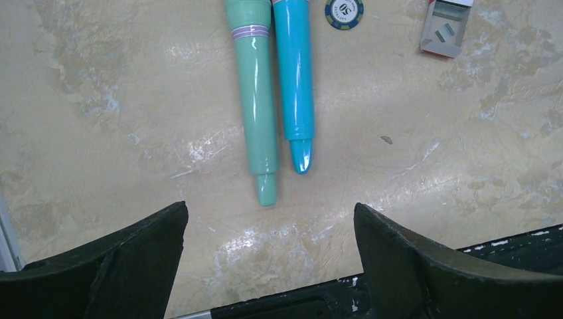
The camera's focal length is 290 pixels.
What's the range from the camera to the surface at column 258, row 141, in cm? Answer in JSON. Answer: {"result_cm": 28.1}
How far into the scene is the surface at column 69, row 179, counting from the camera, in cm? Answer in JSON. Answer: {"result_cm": 31.6}
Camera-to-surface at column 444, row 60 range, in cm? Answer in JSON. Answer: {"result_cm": 30.1}
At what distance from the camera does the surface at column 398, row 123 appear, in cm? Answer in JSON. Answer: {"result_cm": 30.7}
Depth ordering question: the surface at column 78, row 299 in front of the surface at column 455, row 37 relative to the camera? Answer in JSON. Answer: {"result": true}
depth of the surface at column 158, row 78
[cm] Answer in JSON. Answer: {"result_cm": 30.5}
